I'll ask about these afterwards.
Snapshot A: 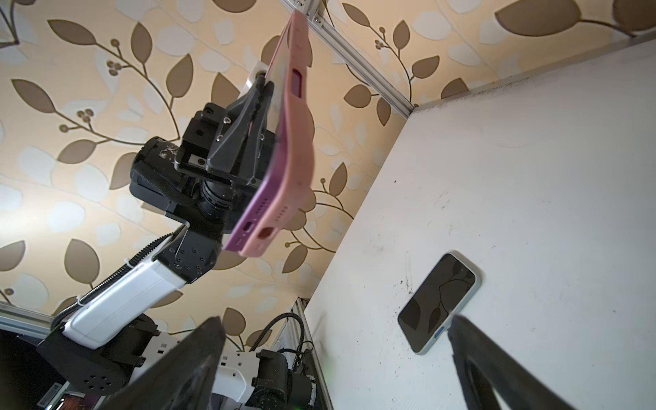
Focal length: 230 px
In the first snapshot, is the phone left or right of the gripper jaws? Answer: right
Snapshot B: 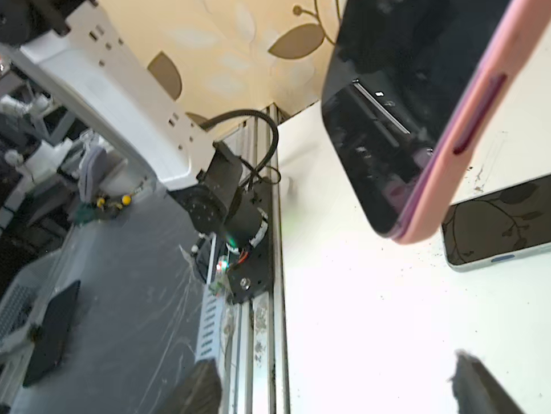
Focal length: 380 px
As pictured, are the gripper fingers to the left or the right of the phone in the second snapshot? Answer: left
